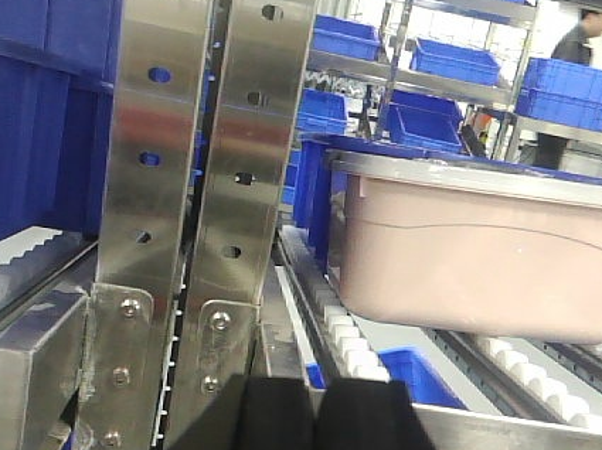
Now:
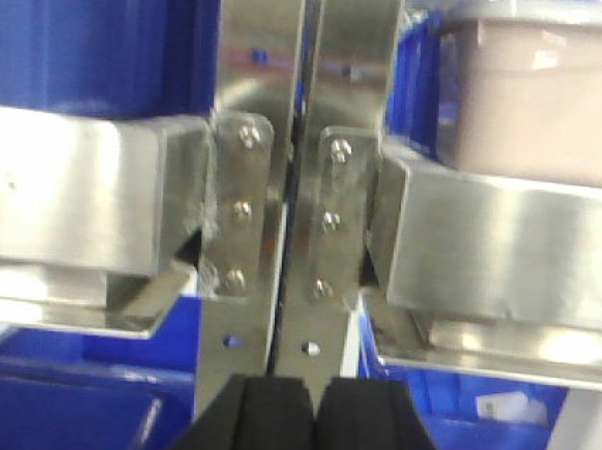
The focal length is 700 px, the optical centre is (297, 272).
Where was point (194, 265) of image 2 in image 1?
[70, 425]
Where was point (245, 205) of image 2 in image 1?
[124, 370]
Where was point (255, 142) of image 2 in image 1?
[136, 312]
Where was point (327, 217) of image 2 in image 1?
[207, 380]
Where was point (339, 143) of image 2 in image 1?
[218, 314]
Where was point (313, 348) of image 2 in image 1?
out of view
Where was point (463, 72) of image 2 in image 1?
[348, 220]
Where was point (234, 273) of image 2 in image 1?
[110, 434]
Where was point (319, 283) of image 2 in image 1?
hidden
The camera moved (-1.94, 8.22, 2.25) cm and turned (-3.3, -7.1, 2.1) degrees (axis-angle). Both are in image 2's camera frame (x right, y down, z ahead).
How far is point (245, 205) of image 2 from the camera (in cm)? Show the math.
Match in image 1: (124, 370)
Lens distortion: small
Corrected for the turn = (124, 370) rotated by (3.3, 7.1, -2.1) degrees = (217, 332)
Parallax in y = 332 - 205 = 127 px
Pixels from centre = 332 - 272 = 60 px
Depth = (focal length · move down - pixels from centre · move ahead) / parallax = (700 · 8.22 - 60 · 2.25) / 127 = (5754 - 135) / 127 = 5619 / 127 = 44.2 cm
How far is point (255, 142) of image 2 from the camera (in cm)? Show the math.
Match in image 1: (136, 312)
Lens distortion: small
Corrected for the turn = (136, 312) rotated by (3.3, 7.1, -2.1) degrees = (226, 275)
Parallax in y = 275 - 142 = 133 px
Pixels from centre = 275 - 272 = 3 px
Depth = (focal length · move down - pixels from centre · move ahead) / parallax = (700 · 8.22 - 3 · 2.25) / 133 = (5754 - 6.75) / 133 = 5747.25 / 133 = 43.2 cm
